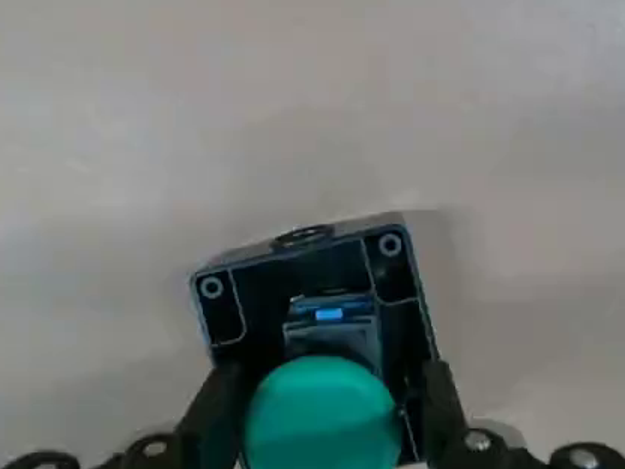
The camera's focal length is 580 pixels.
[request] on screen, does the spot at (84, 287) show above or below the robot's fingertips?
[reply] above
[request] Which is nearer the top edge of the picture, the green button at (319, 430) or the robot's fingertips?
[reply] the robot's fingertips
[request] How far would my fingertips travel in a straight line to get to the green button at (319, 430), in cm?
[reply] 1.4 cm
